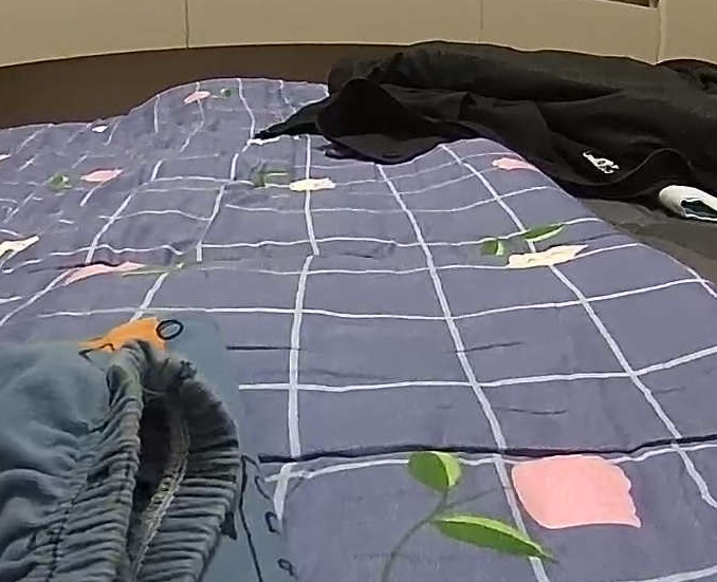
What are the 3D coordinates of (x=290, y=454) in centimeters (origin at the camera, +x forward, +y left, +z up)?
(24.0, 2.1, -5.1)

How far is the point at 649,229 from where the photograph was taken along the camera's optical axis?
2.350 feet

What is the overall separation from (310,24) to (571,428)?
5.450 ft

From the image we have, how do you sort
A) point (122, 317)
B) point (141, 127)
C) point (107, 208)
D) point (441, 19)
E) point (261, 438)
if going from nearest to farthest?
point (261, 438) < point (122, 317) < point (107, 208) < point (141, 127) < point (441, 19)

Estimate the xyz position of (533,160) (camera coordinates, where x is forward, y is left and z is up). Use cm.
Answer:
(82.9, -18.9, 14.5)

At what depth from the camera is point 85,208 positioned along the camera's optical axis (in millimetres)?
605

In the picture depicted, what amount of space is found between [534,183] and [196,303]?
0.317 metres

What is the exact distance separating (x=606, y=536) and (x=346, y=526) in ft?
0.241

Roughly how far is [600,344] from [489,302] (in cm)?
6.6

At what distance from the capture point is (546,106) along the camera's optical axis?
0.913 metres

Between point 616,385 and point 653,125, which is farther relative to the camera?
point 653,125

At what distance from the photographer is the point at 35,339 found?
0.307 meters

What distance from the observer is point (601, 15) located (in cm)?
183.4

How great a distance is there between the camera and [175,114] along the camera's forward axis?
1103 mm

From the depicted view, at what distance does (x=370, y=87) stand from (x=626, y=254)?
0.451 metres

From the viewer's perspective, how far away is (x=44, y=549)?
147mm

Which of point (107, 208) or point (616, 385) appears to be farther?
point (107, 208)

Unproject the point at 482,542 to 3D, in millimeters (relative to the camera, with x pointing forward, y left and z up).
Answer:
(196, -33, -64)

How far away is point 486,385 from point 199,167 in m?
0.456

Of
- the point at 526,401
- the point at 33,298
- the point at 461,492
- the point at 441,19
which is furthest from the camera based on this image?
the point at 441,19

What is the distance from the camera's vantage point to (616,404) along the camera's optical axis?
0.281 m

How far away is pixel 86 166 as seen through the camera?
2.700 ft

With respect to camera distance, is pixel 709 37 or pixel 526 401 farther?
pixel 709 37
